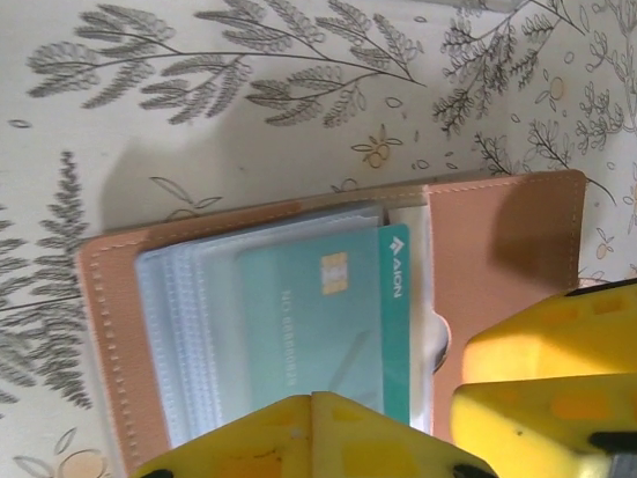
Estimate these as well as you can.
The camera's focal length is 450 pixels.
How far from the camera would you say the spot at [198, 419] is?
11.3 centimetres
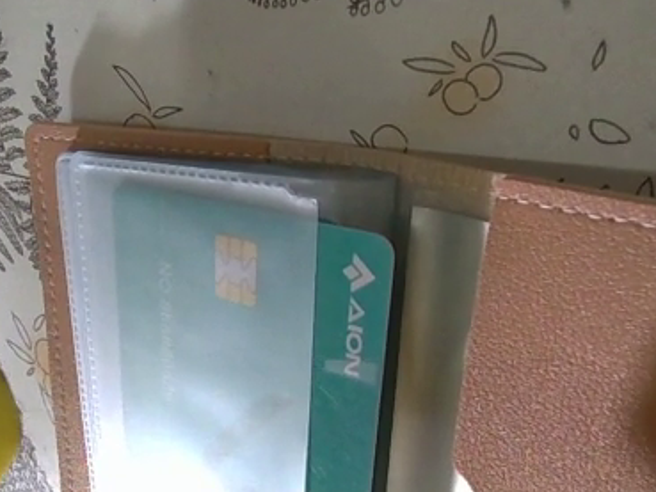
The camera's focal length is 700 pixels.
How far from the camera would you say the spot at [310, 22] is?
11.2 centimetres
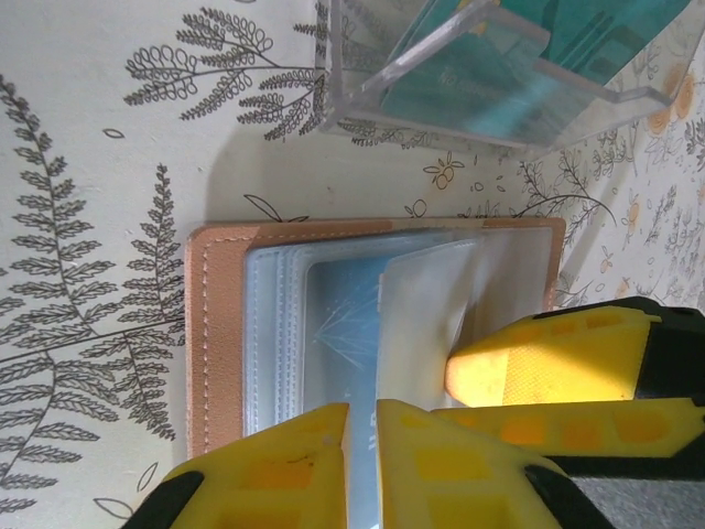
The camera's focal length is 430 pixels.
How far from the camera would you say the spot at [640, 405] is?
9.2 centimetres
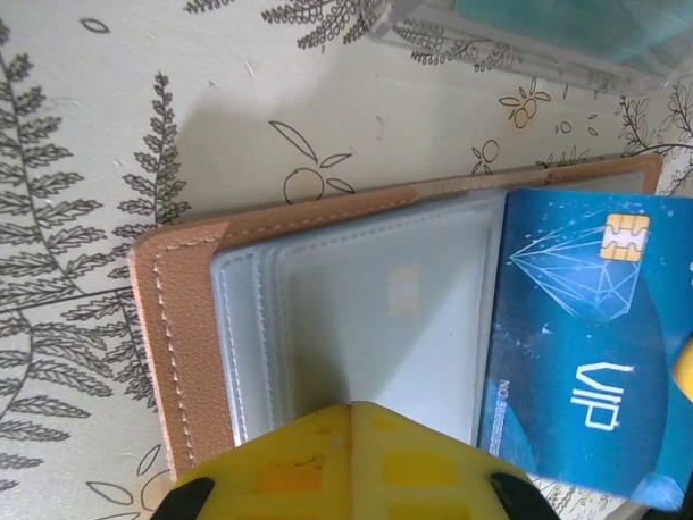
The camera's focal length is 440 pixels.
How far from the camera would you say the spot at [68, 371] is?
7.2 centimetres
